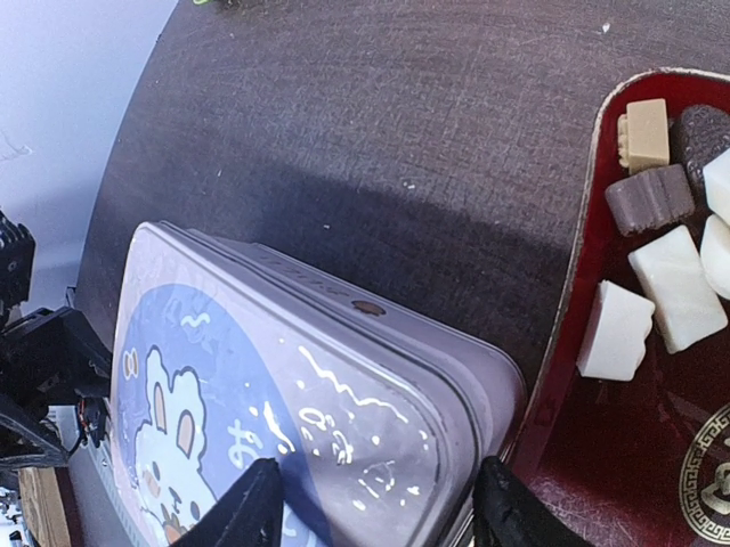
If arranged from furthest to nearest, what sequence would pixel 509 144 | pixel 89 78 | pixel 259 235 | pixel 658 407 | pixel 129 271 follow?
pixel 89 78
pixel 259 235
pixel 129 271
pixel 509 144
pixel 658 407

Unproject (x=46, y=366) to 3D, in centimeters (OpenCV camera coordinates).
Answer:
(-23.2, 6.8, 20.3)

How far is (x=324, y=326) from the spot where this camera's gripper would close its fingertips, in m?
0.04

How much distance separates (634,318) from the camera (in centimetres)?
8.8

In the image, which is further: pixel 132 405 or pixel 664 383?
pixel 132 405

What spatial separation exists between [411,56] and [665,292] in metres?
0.16

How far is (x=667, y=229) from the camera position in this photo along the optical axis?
94 millimetres

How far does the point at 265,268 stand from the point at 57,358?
0.21 m

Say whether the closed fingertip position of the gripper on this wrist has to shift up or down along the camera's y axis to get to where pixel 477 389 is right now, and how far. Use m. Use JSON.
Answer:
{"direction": "up", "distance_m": 0.026}

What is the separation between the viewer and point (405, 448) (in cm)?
7.4

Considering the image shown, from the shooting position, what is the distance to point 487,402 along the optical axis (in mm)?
87

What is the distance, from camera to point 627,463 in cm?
9.8

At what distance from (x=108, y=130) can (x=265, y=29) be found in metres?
0.38

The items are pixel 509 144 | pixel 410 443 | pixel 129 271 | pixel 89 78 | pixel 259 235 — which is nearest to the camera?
pixel 410 443

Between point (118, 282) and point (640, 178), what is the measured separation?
0.45 m

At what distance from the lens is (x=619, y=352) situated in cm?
8.8

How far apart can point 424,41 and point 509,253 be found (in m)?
0.12

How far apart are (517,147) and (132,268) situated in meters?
0.18

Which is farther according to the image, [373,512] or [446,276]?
[446,276]

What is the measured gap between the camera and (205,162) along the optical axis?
10.77 inches

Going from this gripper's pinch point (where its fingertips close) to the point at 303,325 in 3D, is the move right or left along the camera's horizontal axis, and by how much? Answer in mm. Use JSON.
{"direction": "left", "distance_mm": 18}

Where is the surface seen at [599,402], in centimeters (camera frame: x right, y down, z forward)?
(7.6, 4.4, 10.8)

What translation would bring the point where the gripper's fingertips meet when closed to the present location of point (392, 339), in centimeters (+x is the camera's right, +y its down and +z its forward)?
(0.4, -3.7, 0.6)

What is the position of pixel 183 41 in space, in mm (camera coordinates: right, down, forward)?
(-226, -277, 372)

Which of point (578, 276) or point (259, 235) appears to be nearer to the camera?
point (578, 276)

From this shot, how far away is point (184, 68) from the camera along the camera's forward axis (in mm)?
346

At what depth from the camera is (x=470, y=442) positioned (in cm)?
7.6
